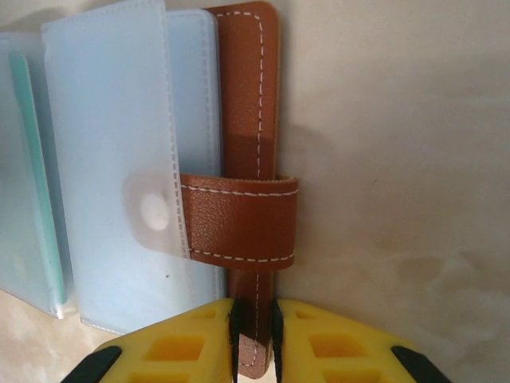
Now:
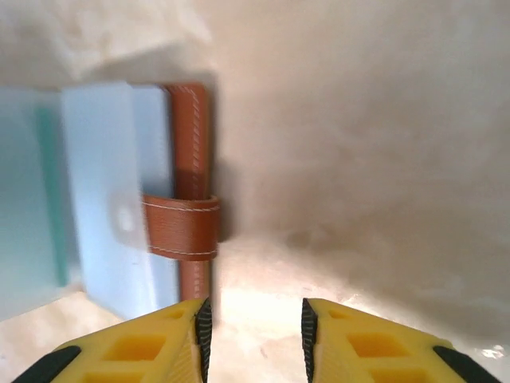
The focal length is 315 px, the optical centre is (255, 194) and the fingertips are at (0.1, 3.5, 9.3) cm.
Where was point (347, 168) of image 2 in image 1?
out of view
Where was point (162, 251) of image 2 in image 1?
[207, 257]
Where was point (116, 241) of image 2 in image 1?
[139, 244]
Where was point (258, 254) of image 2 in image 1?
[349, 279]
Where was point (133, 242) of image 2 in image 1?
[165, 244]
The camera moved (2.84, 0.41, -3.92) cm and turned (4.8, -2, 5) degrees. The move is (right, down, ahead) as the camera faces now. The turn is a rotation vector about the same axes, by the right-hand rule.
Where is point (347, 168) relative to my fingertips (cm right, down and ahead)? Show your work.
Match in image 1: out of view, so can't triangulate
Estimated depth ≈ 9.9 cm
Right of the camera = (x − centre x) × depth / focal length = (347 − 255) × 9.9 / 315 = 2.9 cm
Down from the camera = (y − centre y) × depth / focal length = (168 − 194) × 9.9 / 315 = -0.8 cm
From the fingertips = (right, down, depth) − fingertips = (2.9, -0.8, 9.9) − (0.1, 3.5, 9.3) = (2.8, -4.3, 0.6) cm
Between the fingers? no
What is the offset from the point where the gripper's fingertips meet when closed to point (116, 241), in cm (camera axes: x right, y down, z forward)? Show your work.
Match in image 1: (139, 244)
Lens distortion: small
With the camera's turn undone = (139, 244) rotated by (-4.8, 2, -5) degrees = (155, 280)
Shift in x = 155 − 116 = 39 px
Pixels from centre = 155 − 255 = -100 px
Depth = (focal length × move right − pixels from centre × move ahead) / shift = (315 × 2.84 − (-100) × (-3.92)) / 39 = (894.6 − 392) / 39 = 502.6 / 39 = 12.9 cm
Right of the camera = (x − centre x) × depth / focal length = (116 − 255) × 12.9 / 315 = -5.7 cm
Down from the camera = (y − centre y) × depth / focal length = (241 − 194) × 12.9 / 315 = 1.9 cm
From the fingertips = (right, down, depth) − fingertips = (-5.7, 1.9, 12.9) − (0.1, 3.5, 9.3) = (-5.8, -1.6, 3.6) cm
Between the fingers? no
